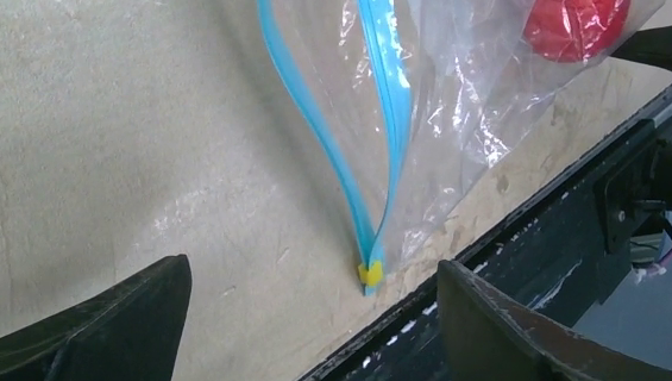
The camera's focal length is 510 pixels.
What's the depth of pixel 43,238 in this frame, in cm?
17.2

Let me know the depth of pixel 414,363. (Unit: cm)
30.2

distance camera pixel 184,80
(Unit: cm)
19.5

Tell me if pixel 607,313 is farther away than pixel 527,81.
yes

